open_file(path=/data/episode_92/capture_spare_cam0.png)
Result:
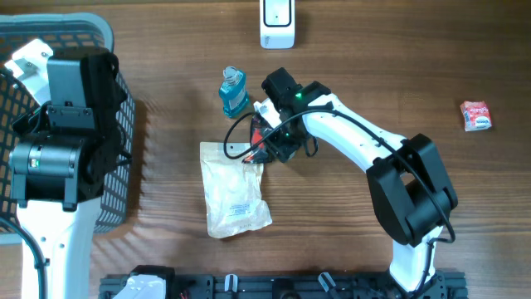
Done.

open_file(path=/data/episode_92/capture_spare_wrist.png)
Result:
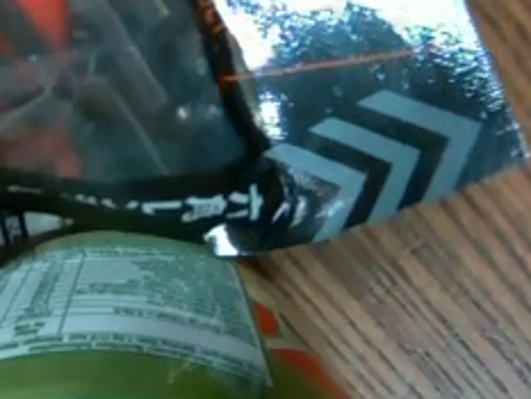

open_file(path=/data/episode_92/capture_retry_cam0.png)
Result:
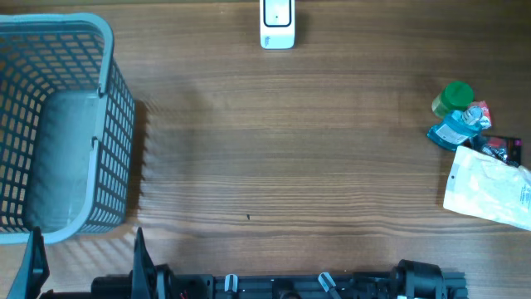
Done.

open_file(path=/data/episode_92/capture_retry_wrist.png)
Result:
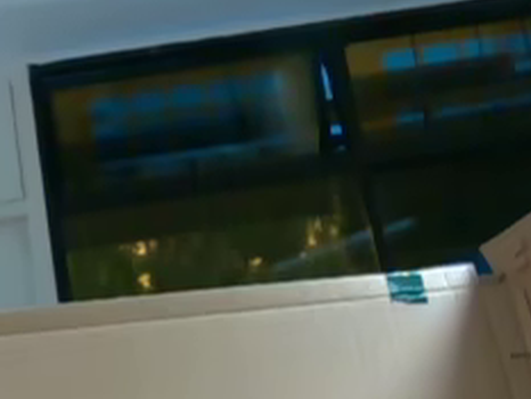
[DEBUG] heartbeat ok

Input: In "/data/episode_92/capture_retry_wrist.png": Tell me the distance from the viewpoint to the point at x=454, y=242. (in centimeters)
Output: about 296.6 centimeters
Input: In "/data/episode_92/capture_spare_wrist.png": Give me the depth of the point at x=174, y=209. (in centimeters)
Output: about 10.4 centimeters
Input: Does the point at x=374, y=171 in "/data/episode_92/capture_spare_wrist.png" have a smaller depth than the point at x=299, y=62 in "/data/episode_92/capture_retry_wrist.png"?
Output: yes
